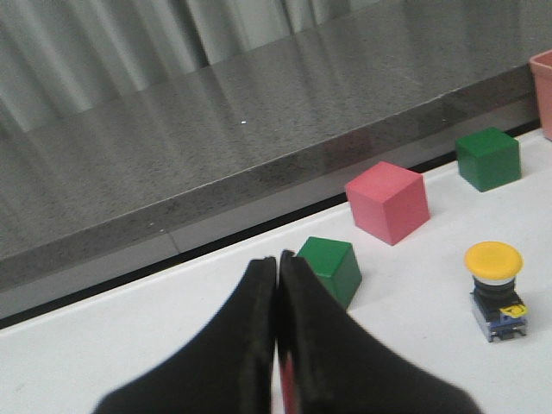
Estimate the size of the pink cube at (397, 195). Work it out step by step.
Physical span ≈ 9.4 cm
Opposite edges: (355, 223), (423, 179)
Span in pixels = √((423 − 355)² + (223 − 179)²) = 81 px
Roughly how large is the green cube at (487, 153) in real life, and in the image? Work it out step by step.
Physical span ≈ 6.5 cm
Opposite edges: (480, 132), (498, 185)
Span in pixels = √((498 − 480)² + (185 − 132)²) = 56 px
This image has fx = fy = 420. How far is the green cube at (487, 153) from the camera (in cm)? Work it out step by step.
Depth = focal length × physical span ÷ span in pixels = 420 × 6.5 ÷ 56 = 48.8 cm
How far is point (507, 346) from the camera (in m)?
0.33
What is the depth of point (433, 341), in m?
0.36
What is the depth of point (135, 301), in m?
0.52
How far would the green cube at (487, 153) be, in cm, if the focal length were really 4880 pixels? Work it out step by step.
Depth = focal length × physical span ÷ span in pixels = 4880 × 6.5 ÷ 56 = 566.4 cm
